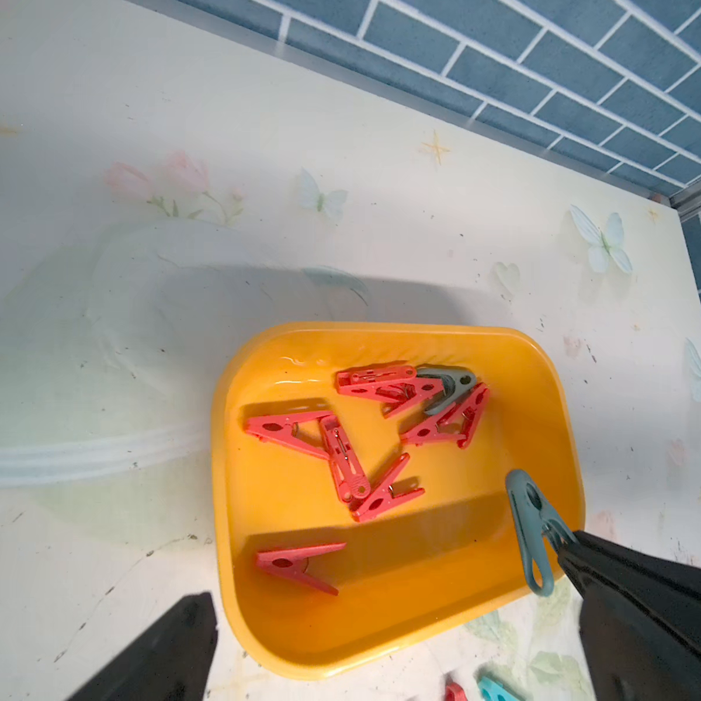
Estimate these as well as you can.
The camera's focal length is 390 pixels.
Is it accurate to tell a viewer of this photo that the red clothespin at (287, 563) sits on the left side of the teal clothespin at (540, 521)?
Yes.
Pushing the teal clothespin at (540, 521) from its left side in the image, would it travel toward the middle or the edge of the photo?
The edge.
